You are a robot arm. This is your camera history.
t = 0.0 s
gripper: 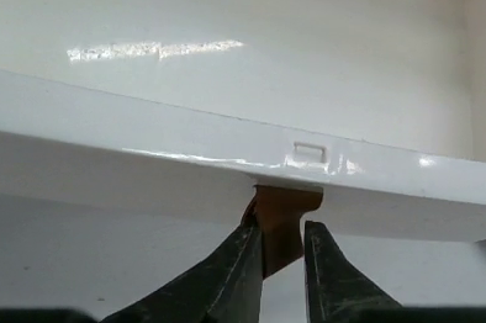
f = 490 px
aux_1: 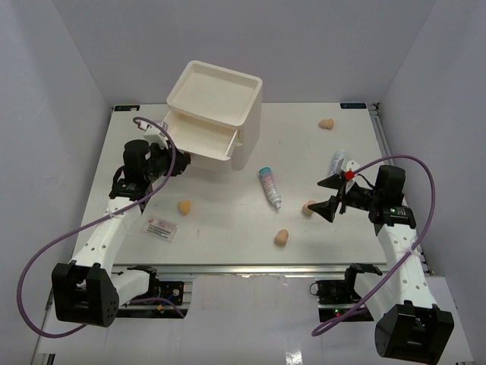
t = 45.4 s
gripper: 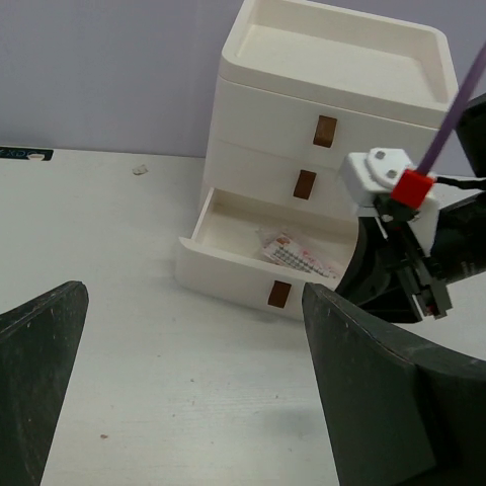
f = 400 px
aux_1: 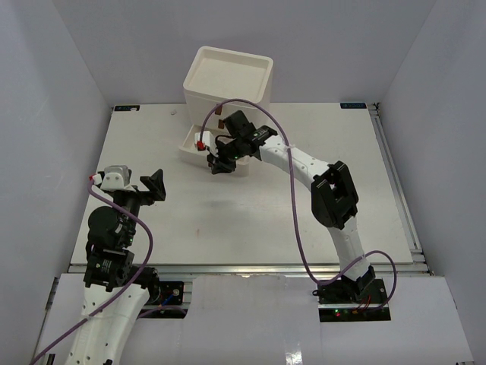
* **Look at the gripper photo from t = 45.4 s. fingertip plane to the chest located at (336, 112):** 0.313 m
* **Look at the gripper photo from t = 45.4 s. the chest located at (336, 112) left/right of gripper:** right
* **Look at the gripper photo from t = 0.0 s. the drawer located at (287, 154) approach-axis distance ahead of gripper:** 0.005 m
